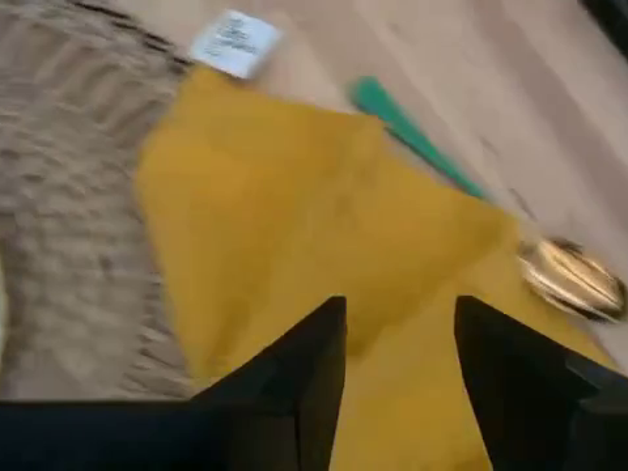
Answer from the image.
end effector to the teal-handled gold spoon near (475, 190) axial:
15.8 cm
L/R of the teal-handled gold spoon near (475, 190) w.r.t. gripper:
right
